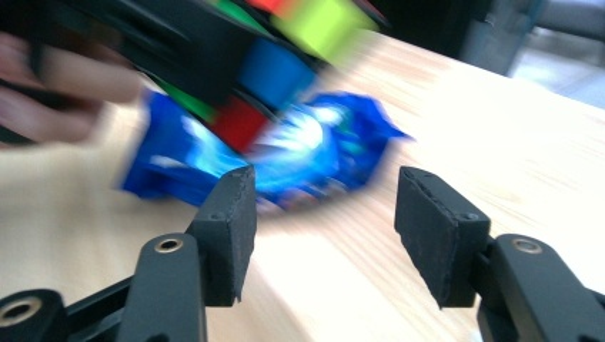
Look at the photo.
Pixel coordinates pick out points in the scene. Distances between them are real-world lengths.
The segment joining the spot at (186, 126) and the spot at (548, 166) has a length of 32 centimetres.
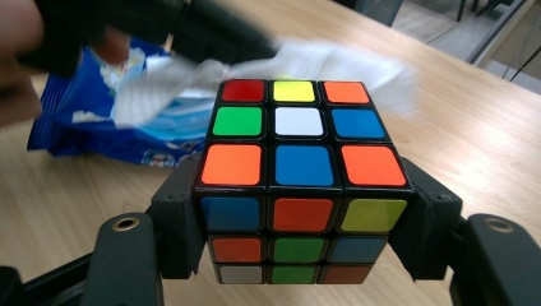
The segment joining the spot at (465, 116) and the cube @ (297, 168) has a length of 32 centimetres.
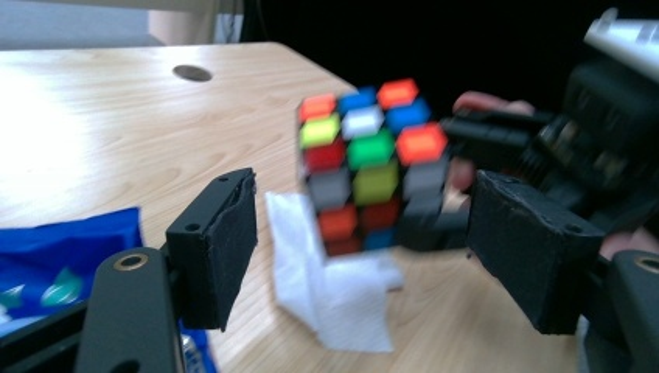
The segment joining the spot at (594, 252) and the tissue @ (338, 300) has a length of 20 centimetres.
